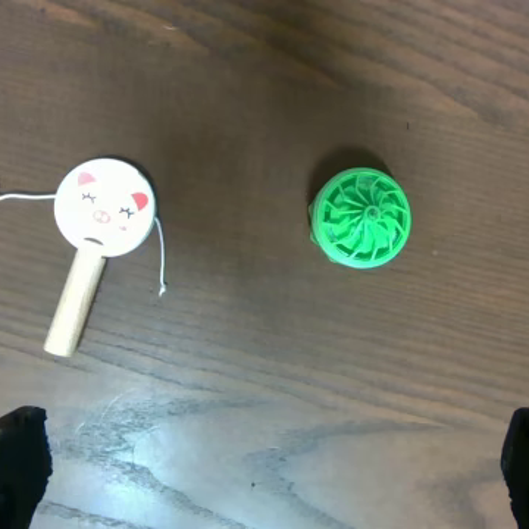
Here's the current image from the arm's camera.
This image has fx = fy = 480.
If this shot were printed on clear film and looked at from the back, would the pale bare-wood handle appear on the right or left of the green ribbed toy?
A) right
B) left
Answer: A
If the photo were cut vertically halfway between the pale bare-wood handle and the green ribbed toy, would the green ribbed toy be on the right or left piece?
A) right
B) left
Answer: A
